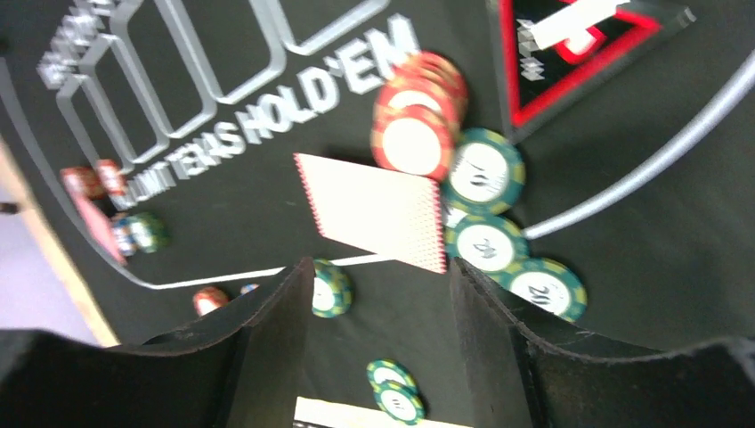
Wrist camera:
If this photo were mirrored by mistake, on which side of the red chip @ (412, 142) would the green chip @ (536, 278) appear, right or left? Left.
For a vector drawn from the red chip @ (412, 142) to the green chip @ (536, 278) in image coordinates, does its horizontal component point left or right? Right.
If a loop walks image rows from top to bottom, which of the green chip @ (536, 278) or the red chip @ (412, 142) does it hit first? The red chip.
